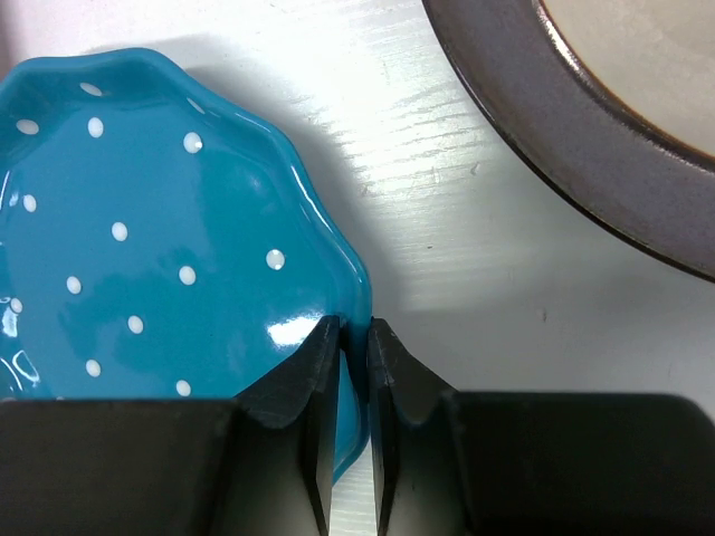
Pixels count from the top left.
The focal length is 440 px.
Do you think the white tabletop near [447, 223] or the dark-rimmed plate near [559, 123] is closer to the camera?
dark-rimmed plate
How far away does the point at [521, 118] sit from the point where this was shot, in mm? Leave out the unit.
104
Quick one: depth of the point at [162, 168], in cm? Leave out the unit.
15.6
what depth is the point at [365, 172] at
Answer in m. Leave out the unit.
0.148
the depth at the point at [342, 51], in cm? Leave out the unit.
14.2
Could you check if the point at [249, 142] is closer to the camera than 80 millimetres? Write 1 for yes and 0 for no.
0
